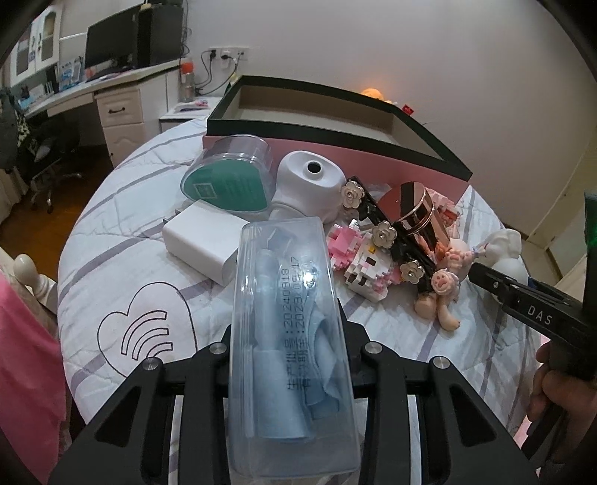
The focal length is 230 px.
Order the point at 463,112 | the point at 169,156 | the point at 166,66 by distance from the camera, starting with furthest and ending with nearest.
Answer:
the point at 463,112 > the point at 166,66 > the point at 169,156

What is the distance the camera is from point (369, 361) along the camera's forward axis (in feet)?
0.229

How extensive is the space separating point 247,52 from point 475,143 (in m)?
1.654

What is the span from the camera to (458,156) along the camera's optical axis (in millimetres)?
1288

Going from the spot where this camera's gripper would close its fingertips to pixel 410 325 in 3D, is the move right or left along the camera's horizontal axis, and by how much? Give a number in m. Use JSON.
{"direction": "right", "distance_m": 0.074}

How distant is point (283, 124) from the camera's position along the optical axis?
152mm

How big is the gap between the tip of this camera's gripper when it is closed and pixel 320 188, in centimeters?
7.1

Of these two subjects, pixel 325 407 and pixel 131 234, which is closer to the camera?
pixel 325 407

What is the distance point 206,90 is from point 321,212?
1426 millimetres

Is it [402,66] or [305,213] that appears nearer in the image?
[305,213]

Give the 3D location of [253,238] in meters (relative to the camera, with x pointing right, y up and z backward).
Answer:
(-0.018, 0.003, -0.104)

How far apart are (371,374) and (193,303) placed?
0.093 meters

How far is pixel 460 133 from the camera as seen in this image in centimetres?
115.2

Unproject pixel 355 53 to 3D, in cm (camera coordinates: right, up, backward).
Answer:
(34.7, 106.1, -91.0)

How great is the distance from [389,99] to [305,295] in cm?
146.9

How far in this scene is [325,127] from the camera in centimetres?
30.2

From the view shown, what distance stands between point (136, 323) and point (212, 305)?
46mm

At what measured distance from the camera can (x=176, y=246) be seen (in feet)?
0.402

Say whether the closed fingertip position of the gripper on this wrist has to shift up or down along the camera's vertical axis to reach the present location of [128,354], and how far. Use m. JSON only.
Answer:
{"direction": "down", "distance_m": 0.021}

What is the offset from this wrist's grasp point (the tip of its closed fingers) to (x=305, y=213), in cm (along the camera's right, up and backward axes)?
(0.7, 5.4, -1.0)

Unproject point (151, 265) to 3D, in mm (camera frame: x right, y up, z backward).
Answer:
(-86, -12, -120)

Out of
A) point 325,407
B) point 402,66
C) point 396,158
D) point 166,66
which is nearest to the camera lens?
point 325,407

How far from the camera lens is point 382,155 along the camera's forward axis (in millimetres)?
175

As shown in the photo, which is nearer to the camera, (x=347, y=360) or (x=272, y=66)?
(x=347, y=360)

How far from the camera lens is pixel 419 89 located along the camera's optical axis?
3.300 feet

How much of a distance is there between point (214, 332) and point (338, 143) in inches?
6.18

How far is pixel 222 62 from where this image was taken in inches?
37.90
